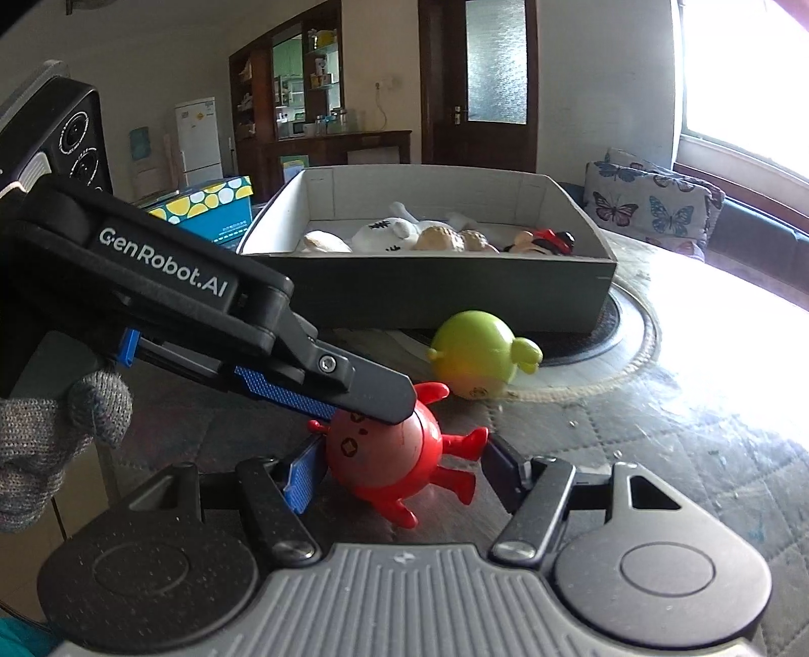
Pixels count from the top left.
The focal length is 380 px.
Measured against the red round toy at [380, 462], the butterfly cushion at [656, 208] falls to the right in the image.
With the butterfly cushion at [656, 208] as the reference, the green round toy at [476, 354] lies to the left in the picture.
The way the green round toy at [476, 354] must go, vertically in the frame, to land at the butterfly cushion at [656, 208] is up.
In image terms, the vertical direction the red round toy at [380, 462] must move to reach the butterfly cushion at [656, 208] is up.
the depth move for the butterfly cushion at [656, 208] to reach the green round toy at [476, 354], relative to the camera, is closer
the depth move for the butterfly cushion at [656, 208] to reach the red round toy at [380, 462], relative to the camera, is closer
